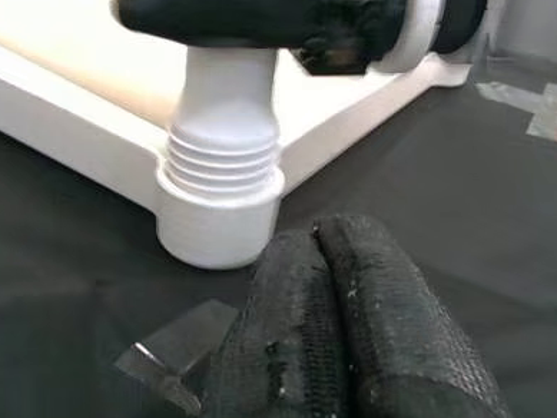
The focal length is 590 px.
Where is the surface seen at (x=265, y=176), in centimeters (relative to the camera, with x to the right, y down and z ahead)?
(-0.5, -1.3, 24.4)

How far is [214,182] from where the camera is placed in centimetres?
23.6

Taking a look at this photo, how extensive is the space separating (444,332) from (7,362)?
17.7 centimetres

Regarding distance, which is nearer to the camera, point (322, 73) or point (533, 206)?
point (322, 73)

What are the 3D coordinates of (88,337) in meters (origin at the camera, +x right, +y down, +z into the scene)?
(-0.069, 0.046, 0.212)

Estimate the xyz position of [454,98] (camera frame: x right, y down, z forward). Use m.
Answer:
(0.162, -0.101, 0.527)

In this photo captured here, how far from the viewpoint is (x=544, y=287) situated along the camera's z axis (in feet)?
0.932

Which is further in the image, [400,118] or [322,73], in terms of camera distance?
[400,118]

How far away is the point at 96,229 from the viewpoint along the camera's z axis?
0.268m

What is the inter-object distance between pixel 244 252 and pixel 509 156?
0.843 feet

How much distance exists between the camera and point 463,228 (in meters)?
0.320

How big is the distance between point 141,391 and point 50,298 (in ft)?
0.199

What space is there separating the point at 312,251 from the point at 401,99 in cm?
39.0

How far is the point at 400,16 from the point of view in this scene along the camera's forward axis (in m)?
0.213

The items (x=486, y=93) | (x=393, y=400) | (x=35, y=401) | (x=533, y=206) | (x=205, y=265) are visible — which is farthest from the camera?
(x=486, y=93)

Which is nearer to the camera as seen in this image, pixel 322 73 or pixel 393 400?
pixel 393 400

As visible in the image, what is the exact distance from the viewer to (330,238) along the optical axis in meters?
0.085

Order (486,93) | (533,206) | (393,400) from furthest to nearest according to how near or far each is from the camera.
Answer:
(486,93) > (533,206) > (393,400)

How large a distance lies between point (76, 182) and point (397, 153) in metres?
0.211

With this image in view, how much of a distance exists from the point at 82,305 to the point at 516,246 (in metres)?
0.222

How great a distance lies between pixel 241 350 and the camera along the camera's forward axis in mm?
68

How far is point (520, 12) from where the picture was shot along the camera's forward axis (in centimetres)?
23.6

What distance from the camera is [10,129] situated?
32.3cm
